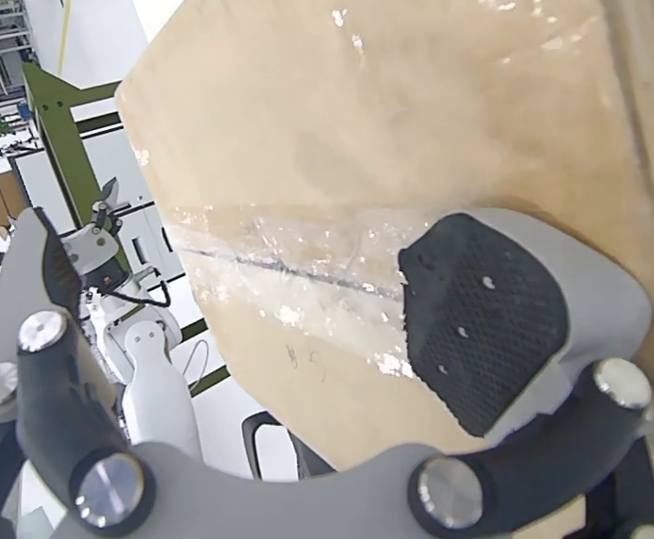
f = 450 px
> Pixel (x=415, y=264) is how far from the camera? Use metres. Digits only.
0.098
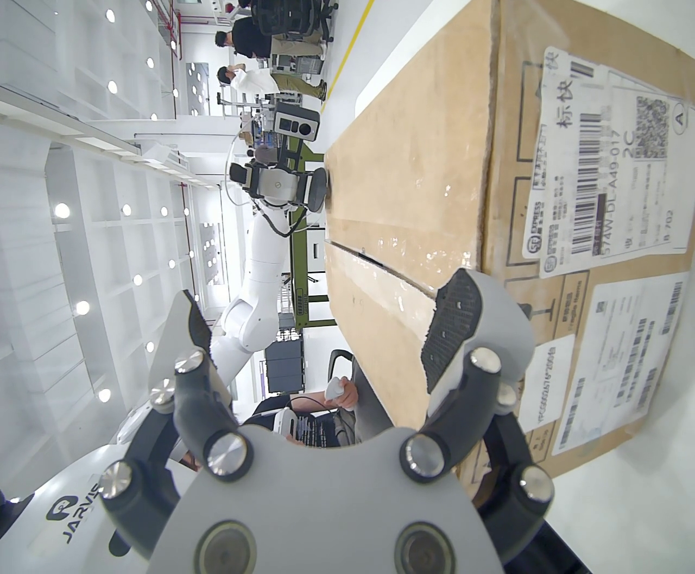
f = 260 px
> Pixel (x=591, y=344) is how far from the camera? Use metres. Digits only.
0.115
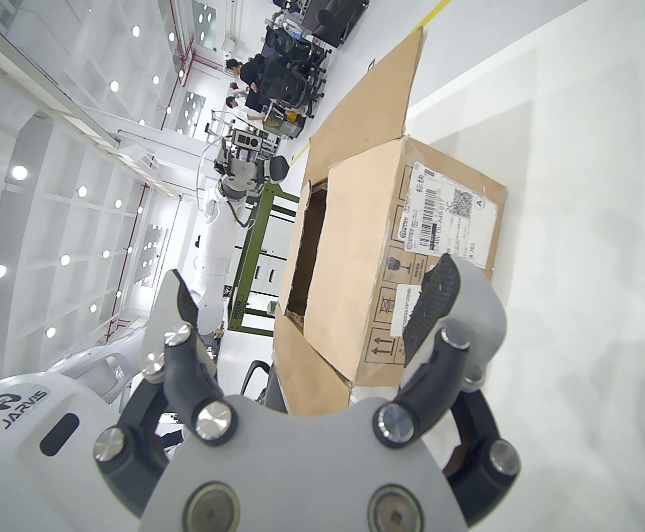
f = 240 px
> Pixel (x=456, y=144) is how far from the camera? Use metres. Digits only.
0.352
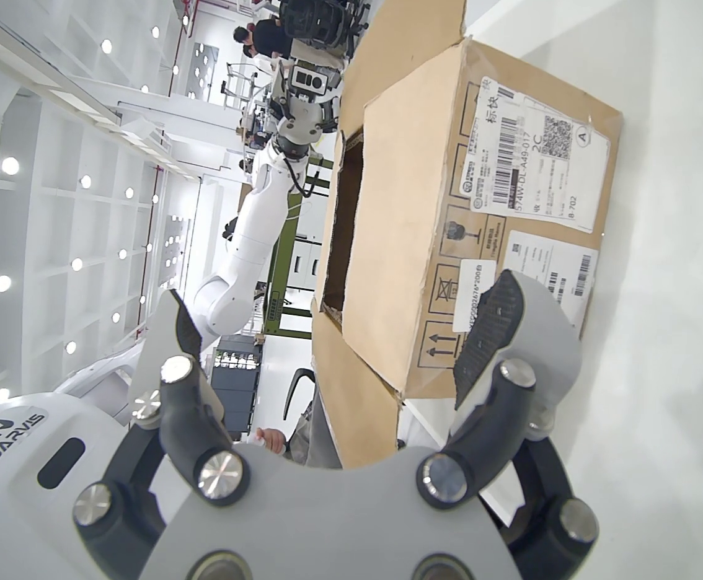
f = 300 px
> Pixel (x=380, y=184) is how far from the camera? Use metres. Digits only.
0.248
